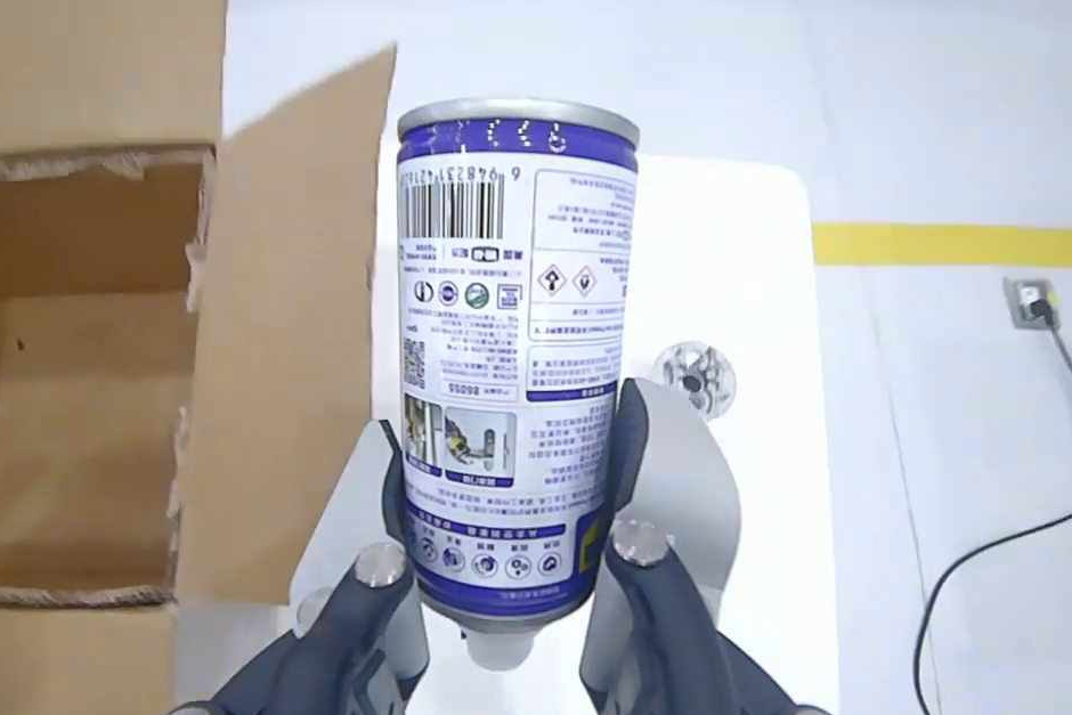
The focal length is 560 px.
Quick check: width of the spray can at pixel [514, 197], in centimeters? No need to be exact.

Probably around 4 cm.

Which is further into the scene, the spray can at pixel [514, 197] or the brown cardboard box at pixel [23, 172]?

The brown cardboard box is the farther one.

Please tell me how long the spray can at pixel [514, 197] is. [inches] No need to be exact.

About 4 in, I think.

